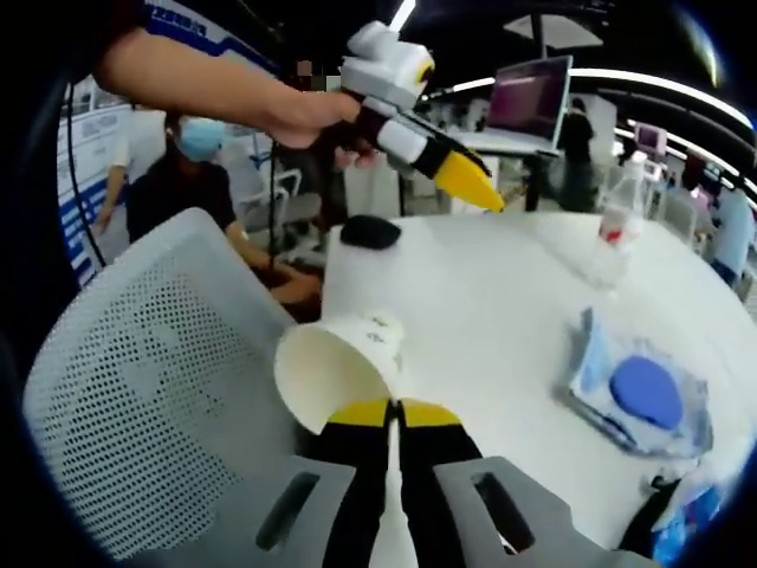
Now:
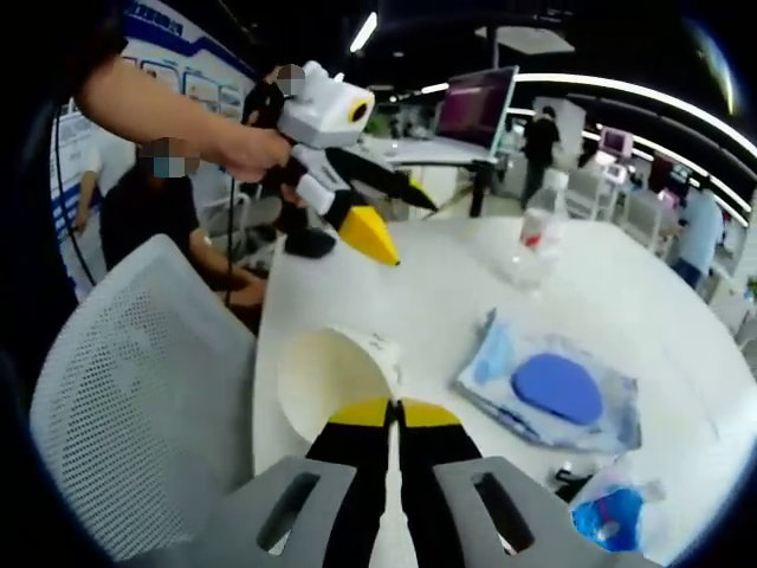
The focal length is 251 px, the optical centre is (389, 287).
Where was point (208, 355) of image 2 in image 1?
[254, 363]
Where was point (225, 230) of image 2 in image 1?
[265, 224]
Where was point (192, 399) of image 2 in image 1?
[230, 422]
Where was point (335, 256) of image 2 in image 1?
[398, 248]
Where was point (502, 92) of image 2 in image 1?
[559, 81]
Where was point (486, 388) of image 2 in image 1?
[592, 396]
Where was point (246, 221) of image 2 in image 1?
[284, 217]
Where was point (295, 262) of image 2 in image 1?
[354, 252]
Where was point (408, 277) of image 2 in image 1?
[487, 271]
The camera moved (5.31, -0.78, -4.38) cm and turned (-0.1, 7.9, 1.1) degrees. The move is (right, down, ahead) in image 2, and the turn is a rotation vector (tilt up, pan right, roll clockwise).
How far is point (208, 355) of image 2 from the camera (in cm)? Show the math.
In image 1: (254, 363)
Lens distortion: too large to triangulate
Estimated depth ≈ 18.2 cm
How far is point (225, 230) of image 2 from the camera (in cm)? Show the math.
In image 1: (265, 224)
Lens distortion: too large to triangulate
Estimated depth ≈ 117.2 cm
